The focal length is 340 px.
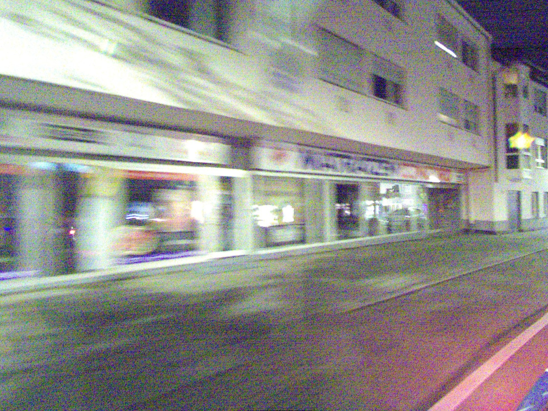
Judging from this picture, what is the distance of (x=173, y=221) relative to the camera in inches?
296

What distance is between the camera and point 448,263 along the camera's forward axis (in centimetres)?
829

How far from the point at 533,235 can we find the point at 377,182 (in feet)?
28.7

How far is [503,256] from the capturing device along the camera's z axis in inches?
375

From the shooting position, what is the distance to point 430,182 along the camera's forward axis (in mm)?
15351

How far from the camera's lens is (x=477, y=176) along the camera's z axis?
1729 cm

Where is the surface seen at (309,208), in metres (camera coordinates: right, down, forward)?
(1.07, 0.07, 10.32)

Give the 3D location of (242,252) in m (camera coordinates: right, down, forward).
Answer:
(-0.79, 1.14, 8.55)

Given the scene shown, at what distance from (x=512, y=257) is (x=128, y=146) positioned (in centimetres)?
1018

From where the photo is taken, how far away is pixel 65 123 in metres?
6.15

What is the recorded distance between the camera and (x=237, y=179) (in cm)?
888

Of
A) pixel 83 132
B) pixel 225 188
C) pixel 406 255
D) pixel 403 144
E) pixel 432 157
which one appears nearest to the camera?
pixel 83 132

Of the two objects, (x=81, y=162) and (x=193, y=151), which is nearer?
(x=81, y=162)

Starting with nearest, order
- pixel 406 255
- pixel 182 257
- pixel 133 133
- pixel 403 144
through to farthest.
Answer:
1. pixel 133 133
2. pixel 182 257
3. pixel 406 255
4. pixel 403 144

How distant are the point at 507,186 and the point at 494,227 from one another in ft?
7.80

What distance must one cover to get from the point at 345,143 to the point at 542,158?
17.5m

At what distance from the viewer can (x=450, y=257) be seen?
9254 mm

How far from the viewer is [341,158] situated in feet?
36.2

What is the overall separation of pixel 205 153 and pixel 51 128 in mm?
2967

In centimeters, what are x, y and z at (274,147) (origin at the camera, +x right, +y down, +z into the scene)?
(1, -150, 920)

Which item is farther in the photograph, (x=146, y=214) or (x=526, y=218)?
(x=526, y=218)

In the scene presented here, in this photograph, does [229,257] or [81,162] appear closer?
[81,162]

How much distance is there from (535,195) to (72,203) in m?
23.5
